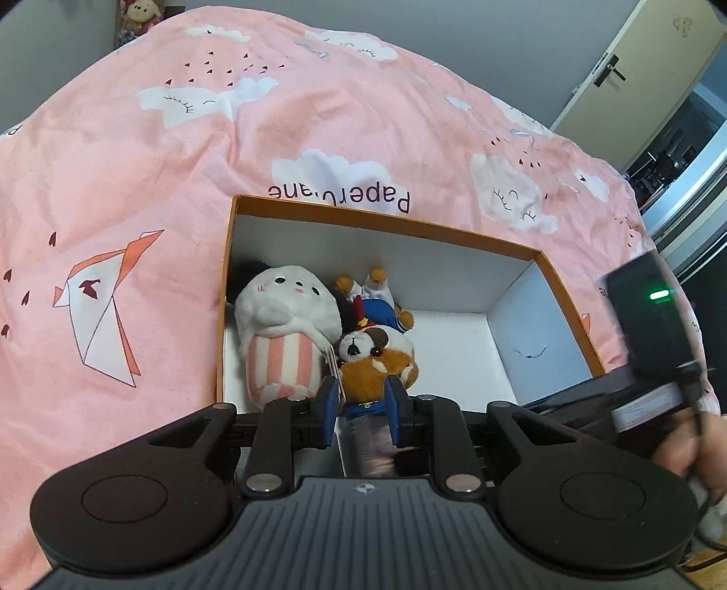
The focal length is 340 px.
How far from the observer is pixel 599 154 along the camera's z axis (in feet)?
5.59

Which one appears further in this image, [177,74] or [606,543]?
[177,74]

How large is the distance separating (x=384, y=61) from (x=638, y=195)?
409.6 cm

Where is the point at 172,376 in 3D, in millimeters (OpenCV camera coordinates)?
(-136, 52, 208)

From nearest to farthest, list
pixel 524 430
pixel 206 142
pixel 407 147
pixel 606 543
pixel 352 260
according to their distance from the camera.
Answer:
1. pixel 606 543
2. pixel 524 430
3. pixel 352 260
4. pixel 206 142
5. pixel 407 147

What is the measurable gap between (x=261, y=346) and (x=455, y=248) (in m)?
0.18

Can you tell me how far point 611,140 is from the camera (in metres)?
1.59

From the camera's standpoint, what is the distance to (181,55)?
44.7 centimetres

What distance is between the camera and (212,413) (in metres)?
0.09

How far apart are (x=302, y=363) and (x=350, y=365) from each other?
43 mm

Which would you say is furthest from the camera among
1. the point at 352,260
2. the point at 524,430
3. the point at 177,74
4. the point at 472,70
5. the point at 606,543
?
the point at 472,70

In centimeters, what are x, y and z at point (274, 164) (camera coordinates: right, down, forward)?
(-9.7, -15.0, 33.4)

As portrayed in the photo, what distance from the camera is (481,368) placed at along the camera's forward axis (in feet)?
1.14

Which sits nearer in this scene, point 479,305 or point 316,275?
point 316,275

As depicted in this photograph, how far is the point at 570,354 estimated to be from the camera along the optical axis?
0.911ft

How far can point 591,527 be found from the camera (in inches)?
1.56

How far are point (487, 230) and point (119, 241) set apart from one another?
0.43 meters

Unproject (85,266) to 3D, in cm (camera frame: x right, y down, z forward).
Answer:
(-23.0, -3.1, 20.7)

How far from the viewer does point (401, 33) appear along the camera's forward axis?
1.33 meters

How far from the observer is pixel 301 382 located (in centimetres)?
20.4

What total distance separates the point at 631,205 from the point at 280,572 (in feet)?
4.06

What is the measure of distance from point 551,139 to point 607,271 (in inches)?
22.31

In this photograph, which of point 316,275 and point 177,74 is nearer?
point 316,275
